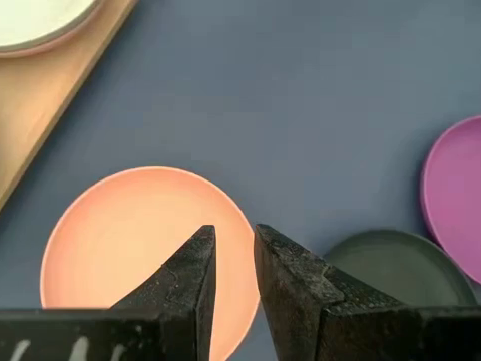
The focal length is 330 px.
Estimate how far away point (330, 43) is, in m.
0.393
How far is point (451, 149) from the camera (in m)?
0.371
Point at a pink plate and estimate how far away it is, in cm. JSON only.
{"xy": [475, 168], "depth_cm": 37.0}
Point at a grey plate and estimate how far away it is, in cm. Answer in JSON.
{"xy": [389, 257], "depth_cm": 33.3}
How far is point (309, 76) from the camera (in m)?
0.378
